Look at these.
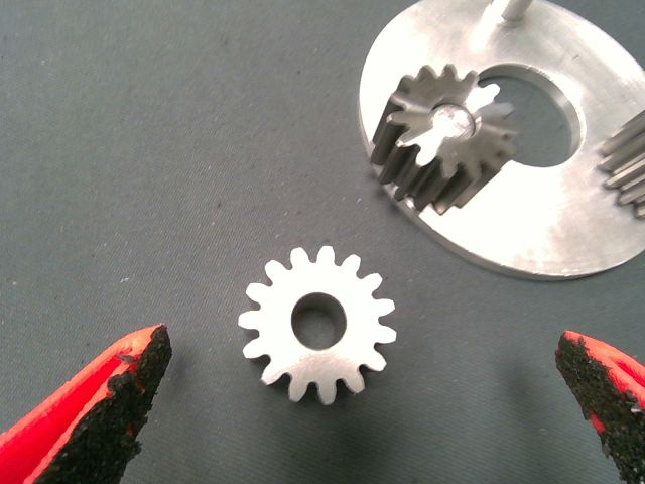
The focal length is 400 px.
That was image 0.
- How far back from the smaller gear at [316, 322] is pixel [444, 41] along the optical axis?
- 38 millimetres
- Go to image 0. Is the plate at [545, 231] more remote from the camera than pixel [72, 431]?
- Yes
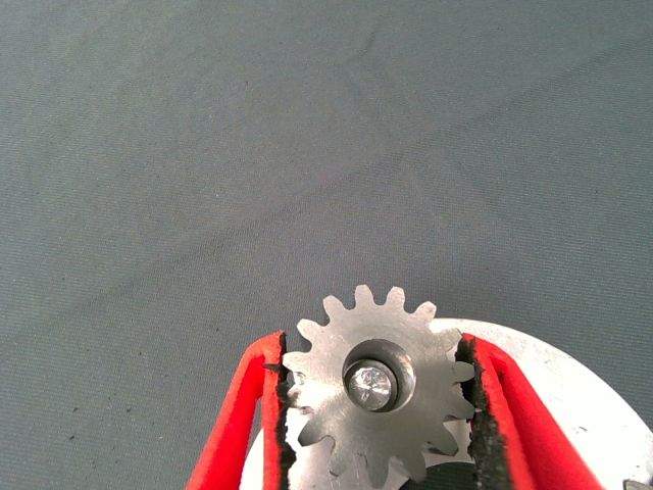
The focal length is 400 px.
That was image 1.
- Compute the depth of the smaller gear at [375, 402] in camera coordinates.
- 82 millimetres
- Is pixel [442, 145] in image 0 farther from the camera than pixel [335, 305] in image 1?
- Yes
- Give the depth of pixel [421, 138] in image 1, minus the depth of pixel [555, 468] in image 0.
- 37 millimetres
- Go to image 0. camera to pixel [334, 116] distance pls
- 160 millimetres
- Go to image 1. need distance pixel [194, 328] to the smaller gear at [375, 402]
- 85 millimetres
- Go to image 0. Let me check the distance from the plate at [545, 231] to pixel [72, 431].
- 155 millimetres
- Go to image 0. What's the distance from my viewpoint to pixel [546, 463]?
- 130 millimetres
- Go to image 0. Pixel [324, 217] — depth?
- 146 millimetres
